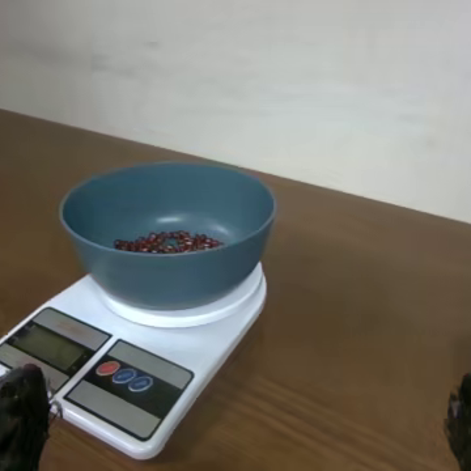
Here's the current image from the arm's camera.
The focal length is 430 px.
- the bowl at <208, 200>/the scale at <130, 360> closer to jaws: The scale.
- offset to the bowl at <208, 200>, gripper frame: Left by 4.8 cm, down by 7.0 cm, forward by 31.8 cm.
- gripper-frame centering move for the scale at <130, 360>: Left by 9.0 cm, down by 13.4 cm.
